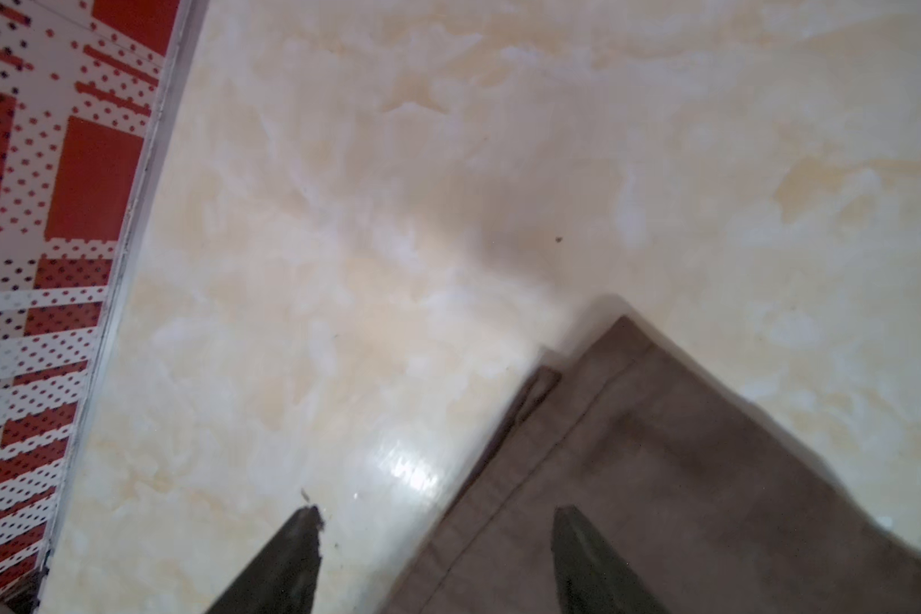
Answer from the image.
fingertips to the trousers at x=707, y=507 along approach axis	0.035 m
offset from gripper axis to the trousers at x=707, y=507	right by 0.103 m, down by 0.038 m
